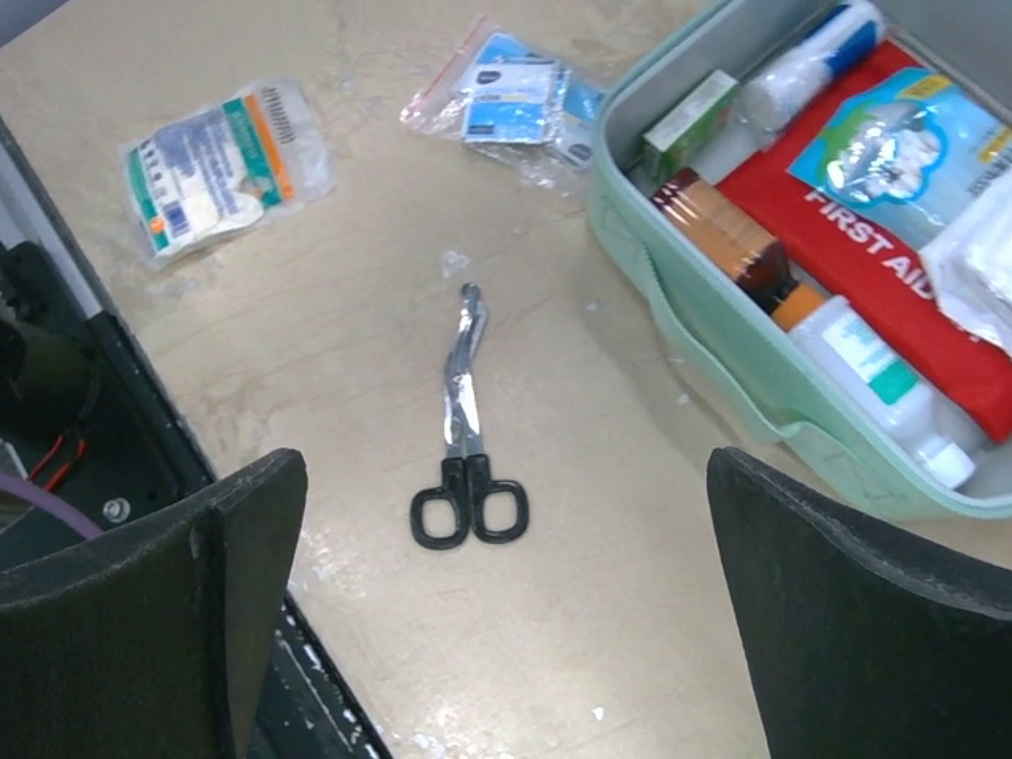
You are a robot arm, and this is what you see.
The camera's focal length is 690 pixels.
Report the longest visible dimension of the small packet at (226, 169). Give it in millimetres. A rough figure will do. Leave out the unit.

124

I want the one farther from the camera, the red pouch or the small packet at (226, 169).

small packet

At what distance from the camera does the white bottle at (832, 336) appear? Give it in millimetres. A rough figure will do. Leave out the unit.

316

